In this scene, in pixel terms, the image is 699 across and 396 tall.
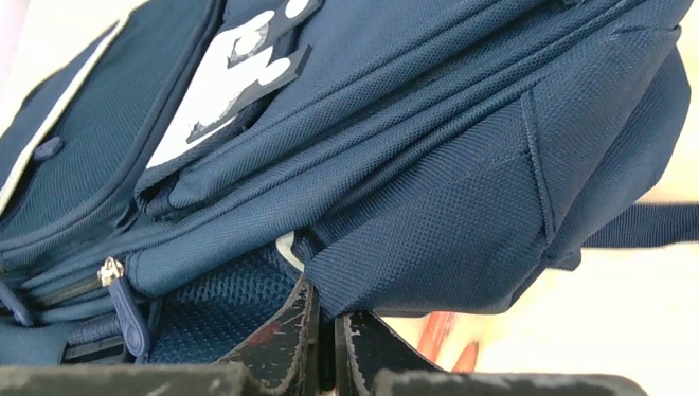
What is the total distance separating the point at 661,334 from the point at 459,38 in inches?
7.63

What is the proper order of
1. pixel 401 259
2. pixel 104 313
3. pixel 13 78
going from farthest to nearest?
1. pixel 13 78
2. pixel 104 313
3. pixel 401 259

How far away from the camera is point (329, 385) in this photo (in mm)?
108

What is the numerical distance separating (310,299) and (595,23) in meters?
0.104

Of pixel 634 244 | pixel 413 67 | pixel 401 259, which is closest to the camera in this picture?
pixel 401 259

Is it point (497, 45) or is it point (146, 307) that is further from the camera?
point (146, 307)

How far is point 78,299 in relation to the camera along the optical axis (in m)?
0.217

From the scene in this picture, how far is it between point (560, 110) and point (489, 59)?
0.085 feet

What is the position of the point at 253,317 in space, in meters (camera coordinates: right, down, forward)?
(-0.039, 0.048, 0.183)

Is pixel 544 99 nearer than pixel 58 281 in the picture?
Yes

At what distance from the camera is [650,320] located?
0.762 ft

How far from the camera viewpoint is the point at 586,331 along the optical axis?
24.4 cm

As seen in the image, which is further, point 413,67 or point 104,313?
point 104,313

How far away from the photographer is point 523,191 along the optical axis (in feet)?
0.408

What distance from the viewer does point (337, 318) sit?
0.103 metres

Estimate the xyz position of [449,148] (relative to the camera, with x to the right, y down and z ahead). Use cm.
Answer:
(3.0, -1.5, 13.8)

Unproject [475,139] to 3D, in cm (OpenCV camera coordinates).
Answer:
(3.6, -1.7, 13.3)

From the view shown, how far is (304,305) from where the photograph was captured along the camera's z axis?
10.6 cm

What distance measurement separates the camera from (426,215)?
0.404 feet

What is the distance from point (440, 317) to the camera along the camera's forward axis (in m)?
0.282

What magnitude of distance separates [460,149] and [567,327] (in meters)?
0.167

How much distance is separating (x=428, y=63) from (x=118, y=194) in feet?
0.517
